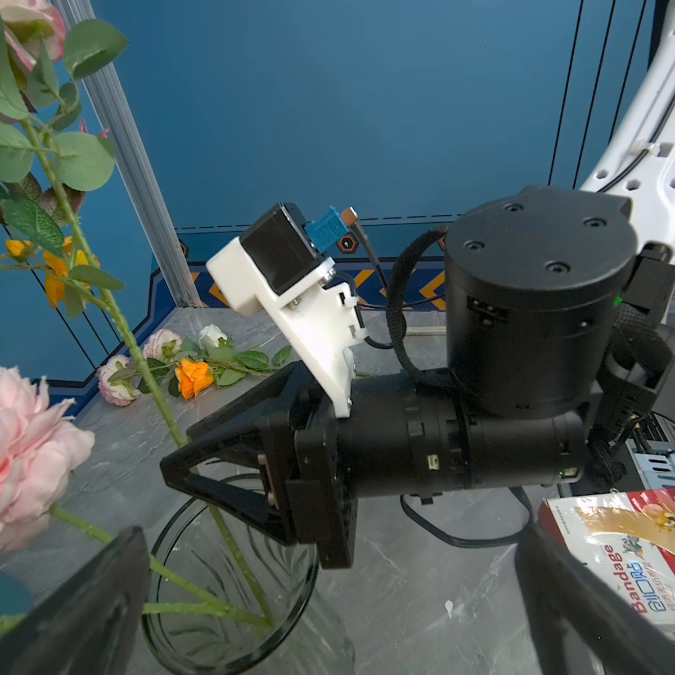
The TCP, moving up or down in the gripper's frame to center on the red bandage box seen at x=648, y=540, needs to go 222 millimeters down.
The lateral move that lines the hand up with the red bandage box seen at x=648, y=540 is 287 millimeters to the right.
